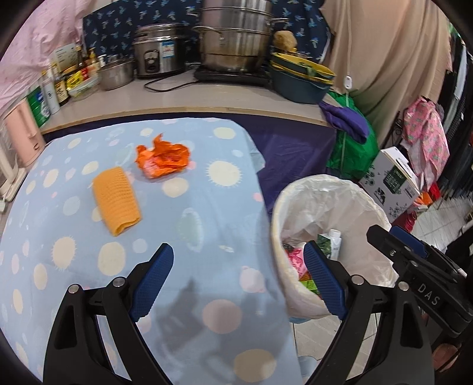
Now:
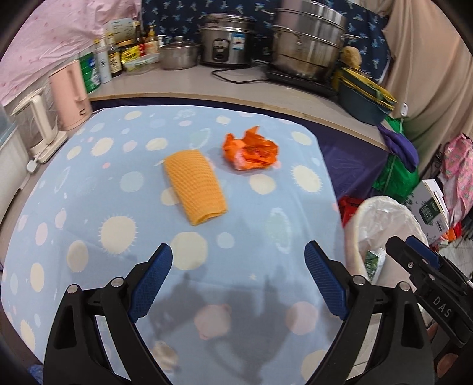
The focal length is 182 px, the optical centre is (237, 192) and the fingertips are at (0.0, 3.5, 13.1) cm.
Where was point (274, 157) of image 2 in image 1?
[186, 159]
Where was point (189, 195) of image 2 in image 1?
[108, 210]
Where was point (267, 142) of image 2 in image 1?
[176, 146]
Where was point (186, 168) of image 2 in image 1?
[106, 186]
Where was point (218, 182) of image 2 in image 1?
[134, 194]
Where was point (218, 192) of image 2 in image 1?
[132, 203]
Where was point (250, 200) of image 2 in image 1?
[162, 205]
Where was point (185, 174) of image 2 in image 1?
[105, 191]
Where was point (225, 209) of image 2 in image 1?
[138, 217]
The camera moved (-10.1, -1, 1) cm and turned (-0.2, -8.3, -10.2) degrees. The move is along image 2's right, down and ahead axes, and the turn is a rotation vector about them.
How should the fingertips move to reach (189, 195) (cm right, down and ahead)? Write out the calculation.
In image 1: (108, 210)
Lens distortion: too large to triangulate
Depth ~ 24.8 cm
Right of the camera = (x - centre x) * depth / focal length = (189 - 237) * 24.8 / 182 = -6.5 cm
Down from the camera = (y - centre y) * depth / focal length = (195 - 192) * 24.8 / 182 = 0.4 cm
Offset = (right, down, depth) - fingertips = (-6.5, 0.4, 24.8) - (0.0, 3.5, 13.1) = (-6.5, -3.1, 11.7) cm
If I closed now, would that point be between the fingertips? no
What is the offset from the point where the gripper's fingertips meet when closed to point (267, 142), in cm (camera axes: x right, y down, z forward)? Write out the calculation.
In image 1: (176, 146)
Lens distortion: too large to triangulate
Depth ~ 31.1 cm
Right of the camera ~ 5.5 cm
Down from the camera ~ -8.8 cm
Offset = (right, down, depth) - fingertips = (5.5, -8.8, 31.1) - (0.0, 3.5, 13.1) = (5.5, -12.3, 18.0) cm
If I closed now, would that point be between the fingertips? no
